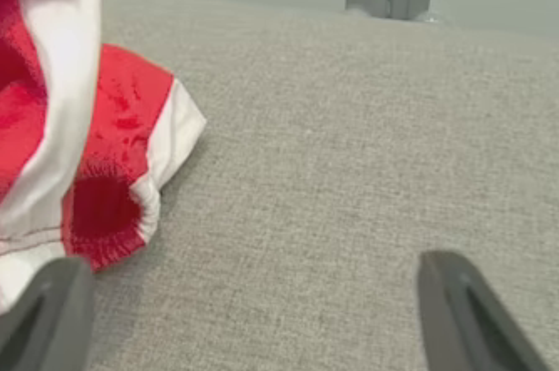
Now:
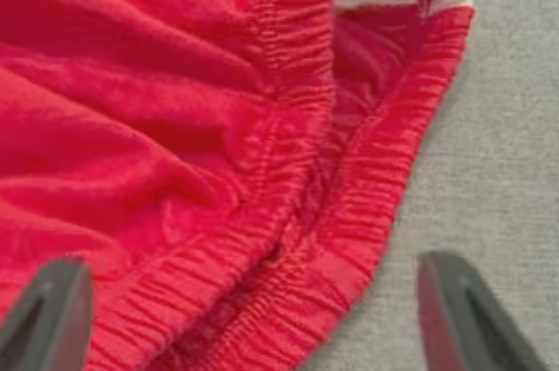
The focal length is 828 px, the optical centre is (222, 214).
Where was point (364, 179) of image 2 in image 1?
hidden
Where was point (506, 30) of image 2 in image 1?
out of view
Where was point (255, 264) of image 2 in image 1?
moved
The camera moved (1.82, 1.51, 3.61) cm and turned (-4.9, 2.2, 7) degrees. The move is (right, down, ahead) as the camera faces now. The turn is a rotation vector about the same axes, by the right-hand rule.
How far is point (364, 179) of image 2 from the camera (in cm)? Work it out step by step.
Same point in image 1: hidden, so can't triangulate
Estimated depth ≈ 19.7 cm
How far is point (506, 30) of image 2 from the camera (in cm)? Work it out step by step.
Same point in image 1: out of view, so can't triangulate
Estimated depth ≈ 24.9 cm
